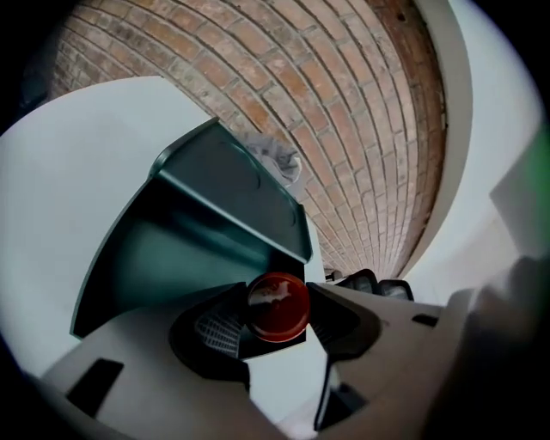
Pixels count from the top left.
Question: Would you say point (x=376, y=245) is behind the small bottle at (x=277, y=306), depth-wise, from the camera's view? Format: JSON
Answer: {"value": true}

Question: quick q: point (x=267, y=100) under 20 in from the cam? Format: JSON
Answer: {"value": true}

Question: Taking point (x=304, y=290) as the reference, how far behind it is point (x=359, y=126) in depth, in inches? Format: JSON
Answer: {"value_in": 8.2}

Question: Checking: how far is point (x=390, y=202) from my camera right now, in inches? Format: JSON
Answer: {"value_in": 19.7}

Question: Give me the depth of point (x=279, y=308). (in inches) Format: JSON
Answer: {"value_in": 3.1}

